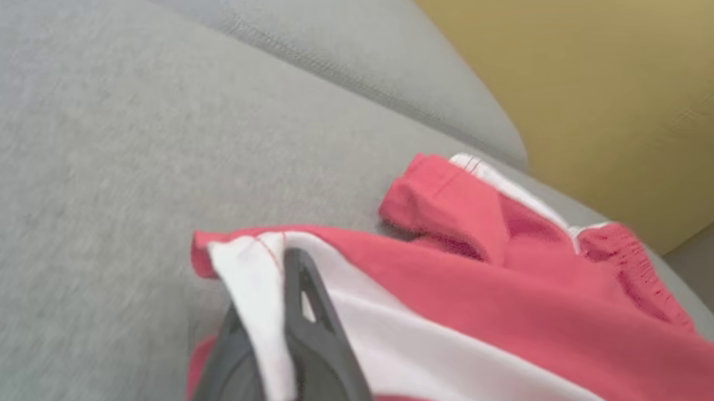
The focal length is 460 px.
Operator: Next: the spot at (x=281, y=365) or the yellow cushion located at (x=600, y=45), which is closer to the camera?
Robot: the spot at (x=281, y=365)
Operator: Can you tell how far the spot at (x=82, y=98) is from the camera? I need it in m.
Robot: 0.171 m
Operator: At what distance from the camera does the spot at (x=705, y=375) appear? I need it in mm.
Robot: 212 mm
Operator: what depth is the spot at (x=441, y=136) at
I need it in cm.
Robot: 41.5 cm
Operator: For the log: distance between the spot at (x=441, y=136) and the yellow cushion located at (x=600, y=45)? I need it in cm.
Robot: 53.4 cm
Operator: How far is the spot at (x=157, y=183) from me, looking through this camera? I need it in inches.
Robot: 6.4 in
